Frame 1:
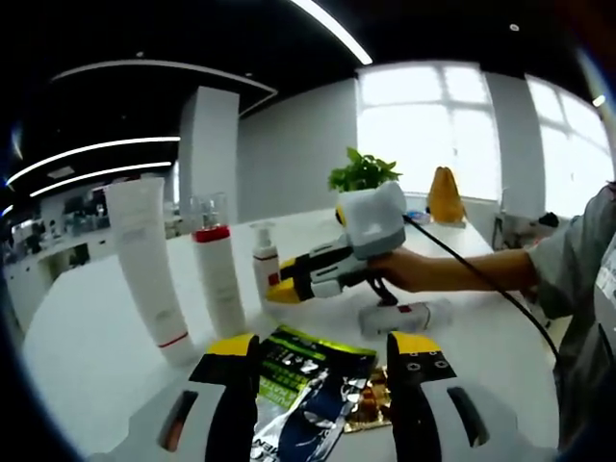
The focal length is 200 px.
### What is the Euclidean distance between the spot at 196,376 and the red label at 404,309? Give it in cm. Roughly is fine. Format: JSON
{"result_cm": 22}

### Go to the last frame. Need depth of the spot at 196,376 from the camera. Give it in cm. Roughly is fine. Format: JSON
{"result_cm": 6}

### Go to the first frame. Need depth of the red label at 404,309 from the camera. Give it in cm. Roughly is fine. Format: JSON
{"result_cm": 22}

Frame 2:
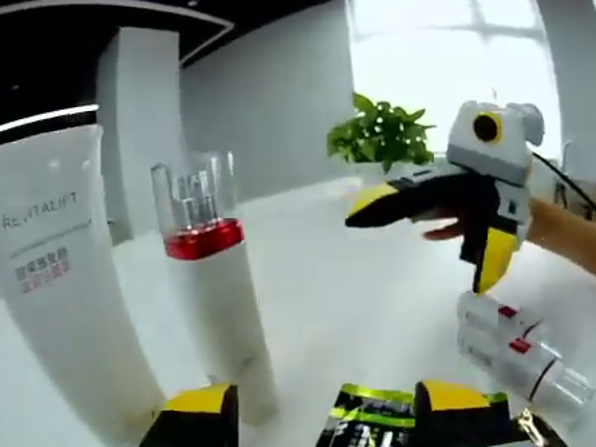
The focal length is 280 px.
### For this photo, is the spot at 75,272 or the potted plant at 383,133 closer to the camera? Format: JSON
{"result": "spot at 75,272"}

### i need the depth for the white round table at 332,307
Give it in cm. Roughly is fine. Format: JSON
{"result_cm": 30}

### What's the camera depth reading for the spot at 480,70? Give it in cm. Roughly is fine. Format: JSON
{"result_cm": 174}

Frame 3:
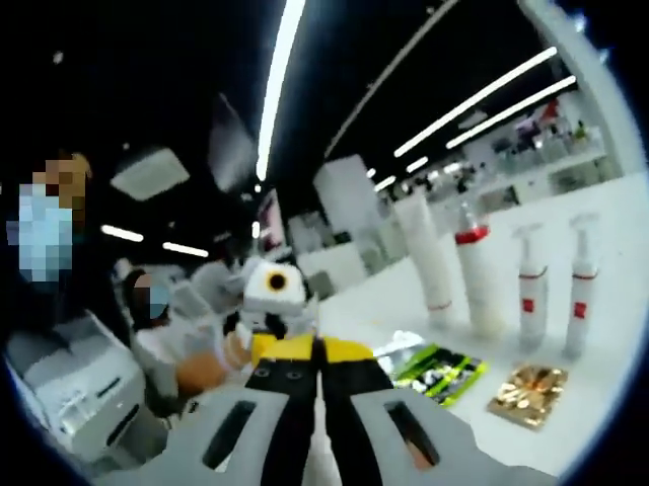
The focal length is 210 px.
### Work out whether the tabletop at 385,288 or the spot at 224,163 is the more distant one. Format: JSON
{"result": "spot at 224,163"}

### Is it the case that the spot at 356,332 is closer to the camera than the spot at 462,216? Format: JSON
{"result": false}

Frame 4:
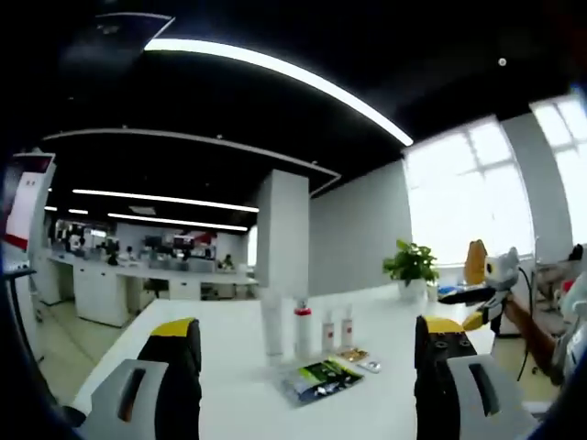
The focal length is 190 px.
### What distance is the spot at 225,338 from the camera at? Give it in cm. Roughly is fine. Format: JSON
{"result_cm": 49}

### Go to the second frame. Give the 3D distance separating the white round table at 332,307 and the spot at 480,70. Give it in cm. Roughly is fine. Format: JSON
{"result_cm": 246}

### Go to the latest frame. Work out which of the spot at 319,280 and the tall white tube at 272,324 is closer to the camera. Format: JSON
{"result": "tall white tube at 272,324"}

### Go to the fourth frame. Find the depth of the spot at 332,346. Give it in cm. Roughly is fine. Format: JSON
{"result_cm": 44}

